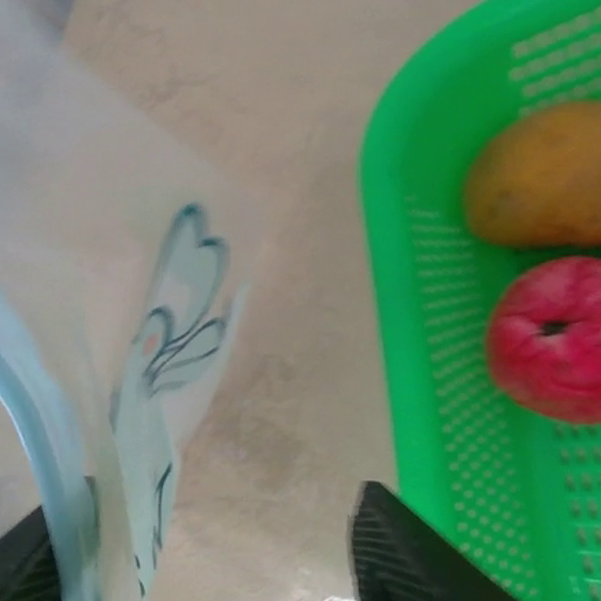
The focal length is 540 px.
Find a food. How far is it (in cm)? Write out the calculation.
Pixel: (575, 341)
Edge pixels: (575, 256), (575, 422)
Apparent span = 422 - 256 = 166 px
Physical span ≈ 6.6 cm
Depth = focal length · physical span / apparent span = 540 · 6.6 / 166 = 21.5 cm
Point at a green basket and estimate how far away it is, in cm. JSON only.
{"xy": [553, 505], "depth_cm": 24.7}
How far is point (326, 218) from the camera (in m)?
0.355
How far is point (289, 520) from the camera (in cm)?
32.6
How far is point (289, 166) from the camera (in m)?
0.380
